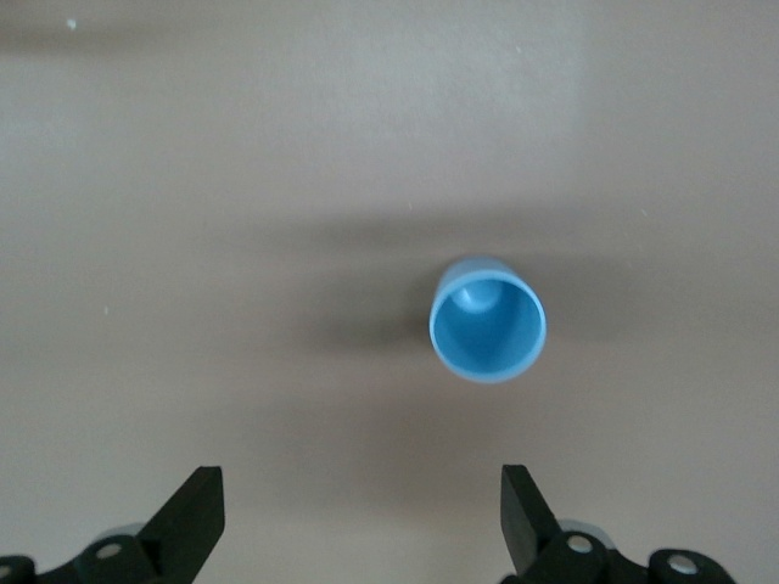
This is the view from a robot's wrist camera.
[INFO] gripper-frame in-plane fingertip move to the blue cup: 94 millimetres right and 20 millimetres up
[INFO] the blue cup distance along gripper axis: 257 millimetres
